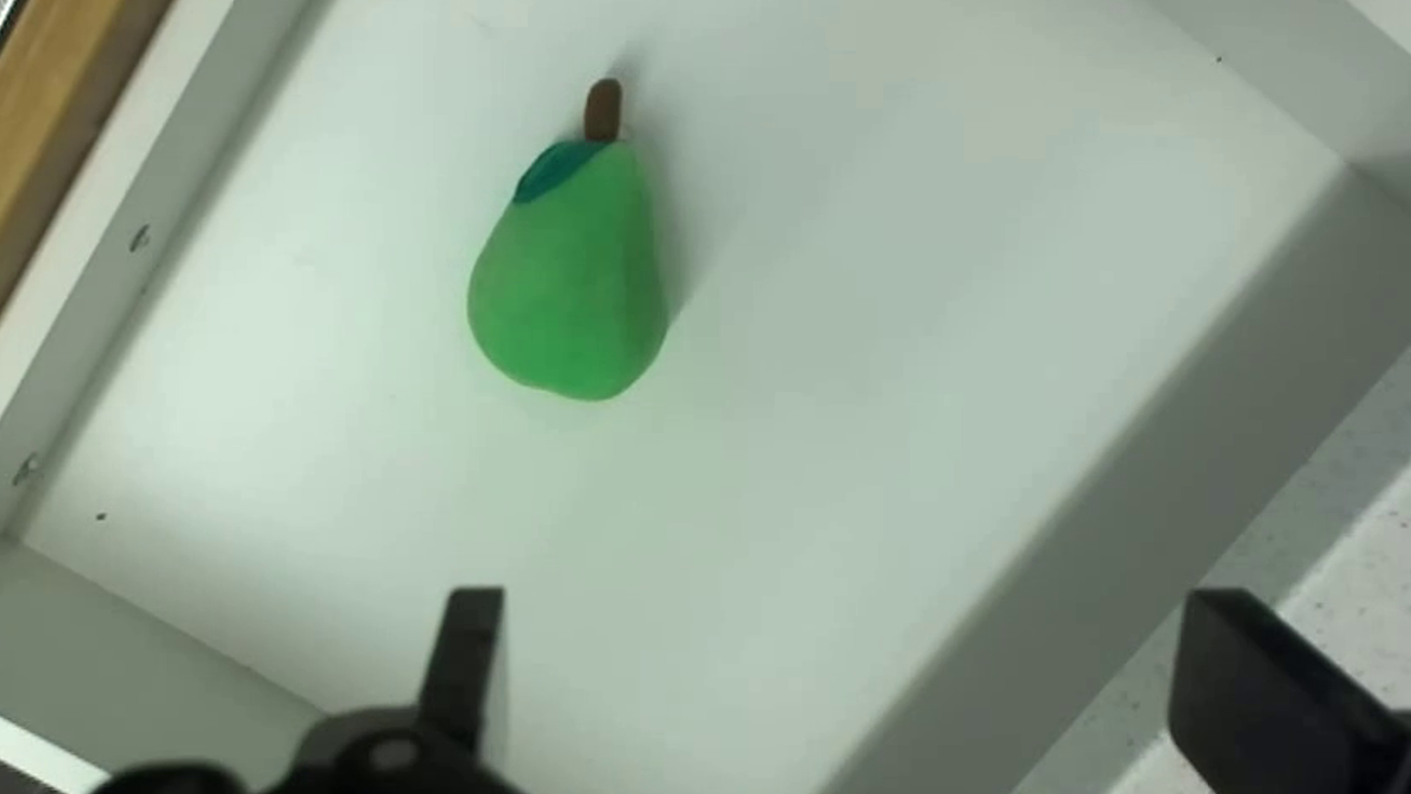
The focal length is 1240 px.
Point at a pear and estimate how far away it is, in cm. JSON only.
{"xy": [565, 298], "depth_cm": 39.8}
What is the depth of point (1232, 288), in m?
0.432
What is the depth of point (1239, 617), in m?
0.145
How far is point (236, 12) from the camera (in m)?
0.316
